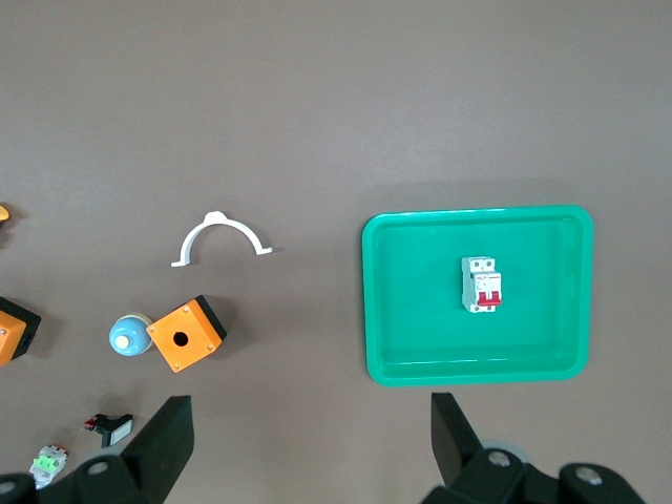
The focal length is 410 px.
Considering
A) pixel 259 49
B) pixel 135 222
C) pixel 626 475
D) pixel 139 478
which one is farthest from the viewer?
pixel 626 475

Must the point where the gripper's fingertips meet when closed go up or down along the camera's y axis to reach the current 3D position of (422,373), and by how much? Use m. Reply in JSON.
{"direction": "down", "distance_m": 0.124}

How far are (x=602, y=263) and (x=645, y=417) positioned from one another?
265mm

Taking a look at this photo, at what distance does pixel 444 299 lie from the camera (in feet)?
2.046

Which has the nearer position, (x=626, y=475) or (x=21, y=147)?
(x=21, y=147)

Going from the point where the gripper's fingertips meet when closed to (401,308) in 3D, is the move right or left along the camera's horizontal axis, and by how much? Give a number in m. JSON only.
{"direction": "right", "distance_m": 0.108}

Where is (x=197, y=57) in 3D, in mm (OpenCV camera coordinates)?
(-201, -281, 577)

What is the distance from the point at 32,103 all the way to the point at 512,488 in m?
0.749

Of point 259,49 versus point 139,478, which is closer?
point 139,478

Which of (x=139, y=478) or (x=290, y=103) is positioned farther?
(x=290, y=103)

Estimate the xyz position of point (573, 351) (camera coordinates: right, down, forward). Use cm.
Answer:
(35.4, 14.7, 60.7)

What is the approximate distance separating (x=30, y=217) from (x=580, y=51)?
33.16 inches

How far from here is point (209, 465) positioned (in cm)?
67.1

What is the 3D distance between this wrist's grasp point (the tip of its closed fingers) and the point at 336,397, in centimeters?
51.5

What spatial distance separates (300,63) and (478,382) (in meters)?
0.539

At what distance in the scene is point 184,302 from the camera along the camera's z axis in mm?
629

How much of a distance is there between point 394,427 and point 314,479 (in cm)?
16.1

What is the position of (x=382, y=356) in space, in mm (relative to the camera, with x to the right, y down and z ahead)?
(69, 161, 636)

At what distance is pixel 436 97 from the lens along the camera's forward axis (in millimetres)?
580

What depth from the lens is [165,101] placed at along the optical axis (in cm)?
58.7

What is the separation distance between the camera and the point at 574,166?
0.590m

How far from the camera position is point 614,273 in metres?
0.611

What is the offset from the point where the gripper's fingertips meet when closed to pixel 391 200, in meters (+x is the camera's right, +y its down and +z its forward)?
(0.089, -0.139, 0.439)

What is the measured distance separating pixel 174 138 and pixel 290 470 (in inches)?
22.02

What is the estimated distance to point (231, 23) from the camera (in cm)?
57.0

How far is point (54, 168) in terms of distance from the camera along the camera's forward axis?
0.602 m

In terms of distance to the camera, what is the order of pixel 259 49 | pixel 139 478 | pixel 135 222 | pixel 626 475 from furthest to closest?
1. pixel 626 475
2. pixel 135 222
3. pixel 259 49
4. pixel 139 478
